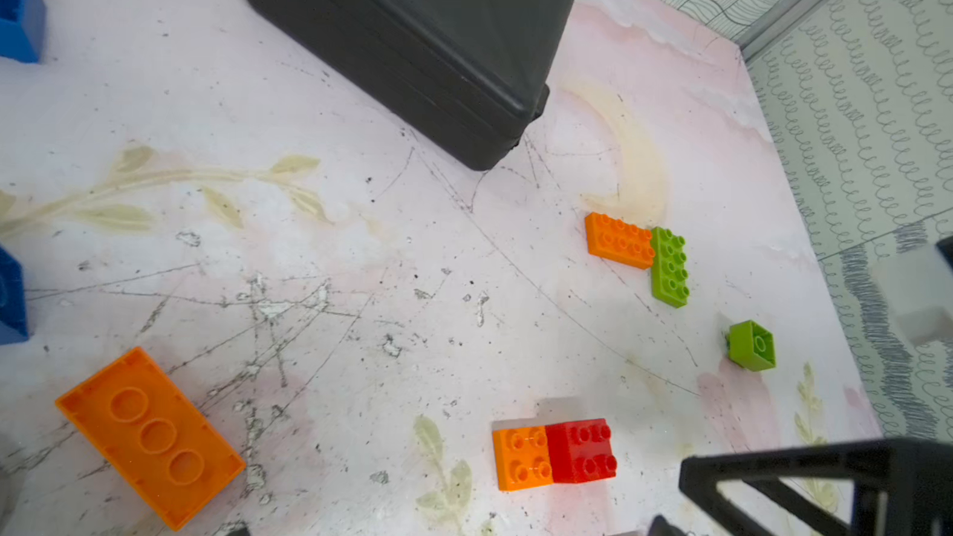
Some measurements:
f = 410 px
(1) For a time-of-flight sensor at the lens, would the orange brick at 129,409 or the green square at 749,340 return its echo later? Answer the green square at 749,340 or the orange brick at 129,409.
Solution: the green square
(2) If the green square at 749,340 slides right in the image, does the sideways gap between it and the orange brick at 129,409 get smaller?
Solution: no
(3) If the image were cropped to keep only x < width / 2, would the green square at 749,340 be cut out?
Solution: yes
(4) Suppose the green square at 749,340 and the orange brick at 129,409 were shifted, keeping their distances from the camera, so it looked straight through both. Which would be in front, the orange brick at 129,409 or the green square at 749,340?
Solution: the orange brick
